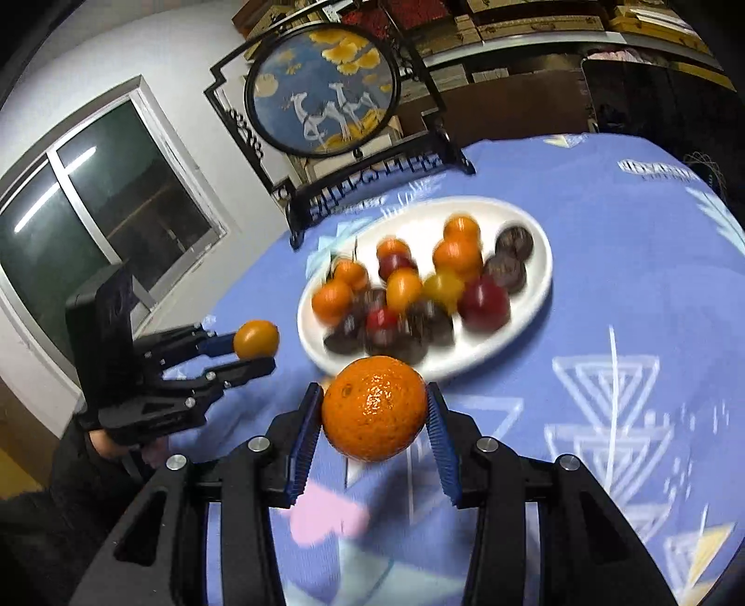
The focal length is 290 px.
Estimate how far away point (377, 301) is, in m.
0.27
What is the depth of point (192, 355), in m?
0.21
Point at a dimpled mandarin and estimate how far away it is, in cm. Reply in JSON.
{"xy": [373, 408], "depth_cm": 10.3}
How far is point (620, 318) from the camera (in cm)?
16.2
